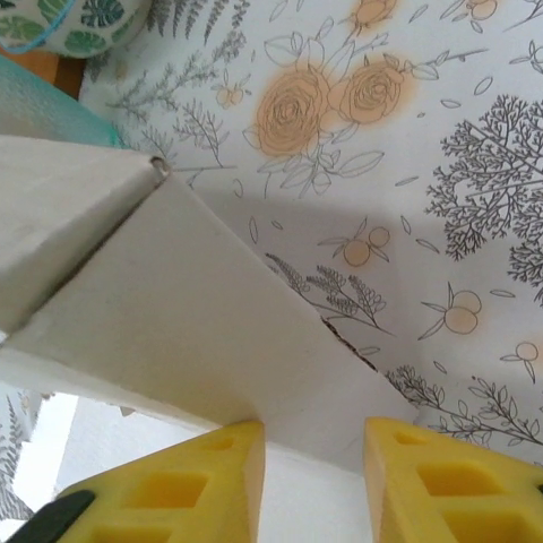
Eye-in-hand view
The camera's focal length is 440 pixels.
Operator: To put the leaf-patterned cup dead centre, is aiming the camera a bit more to the left the correct fix?
Robot: yes
Operator: Suppose the leaf-patterned cup is slid to the right in the camera's view while the gripper stays still. Relative to the gripper, is the leaf-patterned cup moving away from it or toward it?
Robot: toward it
